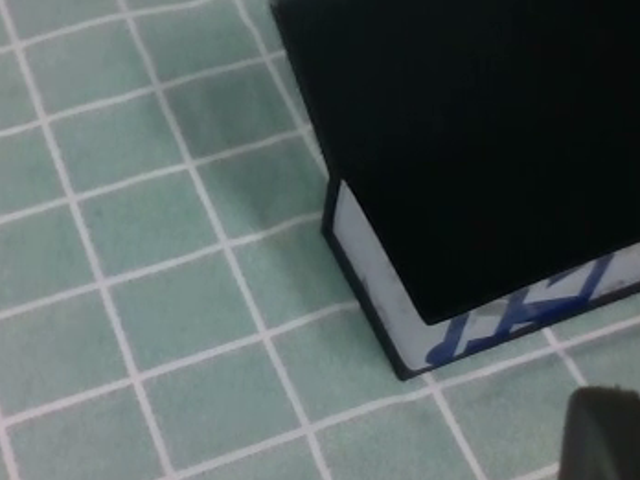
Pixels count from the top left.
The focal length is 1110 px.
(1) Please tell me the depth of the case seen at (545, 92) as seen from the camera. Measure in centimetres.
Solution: 40.2 centimetres
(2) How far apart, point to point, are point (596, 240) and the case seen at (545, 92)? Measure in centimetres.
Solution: 5.8 centimetres
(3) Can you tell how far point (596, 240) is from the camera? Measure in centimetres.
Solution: 37.9 centimetres
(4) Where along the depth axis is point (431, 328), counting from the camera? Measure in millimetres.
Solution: 361 millimetres
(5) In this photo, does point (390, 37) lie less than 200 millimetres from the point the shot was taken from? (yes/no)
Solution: No
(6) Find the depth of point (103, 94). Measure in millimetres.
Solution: 440 millimetres
